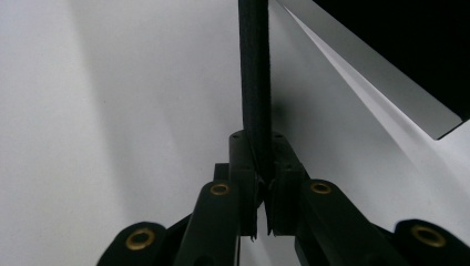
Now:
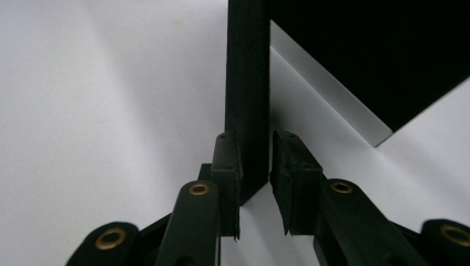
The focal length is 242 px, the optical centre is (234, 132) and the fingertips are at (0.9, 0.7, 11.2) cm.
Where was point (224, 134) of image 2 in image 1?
[237, 133]
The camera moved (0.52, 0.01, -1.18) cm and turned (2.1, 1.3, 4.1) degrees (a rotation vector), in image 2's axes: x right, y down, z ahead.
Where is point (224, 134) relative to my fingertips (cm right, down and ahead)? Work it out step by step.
Match in image 1: (237, 133)
Lens distortion: small
With the camera's turn undone = (237, 133) rotated by (-2.1, -1.3, -4.1) degrees = (232, 142)
Shift in x = 232 - 224 = 8 px, too small to triangulate
Depth by eye: about 10.0 cm
Right of the camera = (x - centre x) * depth / focal length = (224 - 234) * 10.0 / 242 = -0.4 cm
Down from the camera = (y - centre y) * depth / focal length = (134 - 132) * 10.0 / 242 = 0.1 cm
From the fingertips = (right, down, depth) - fingertips = (-0.4, 0.1, 10.0) - (0.9, 0.7, 11.2) = (-1.3, -0.6, -1.2) cm
Would the fingertips close on that exact spot? yes
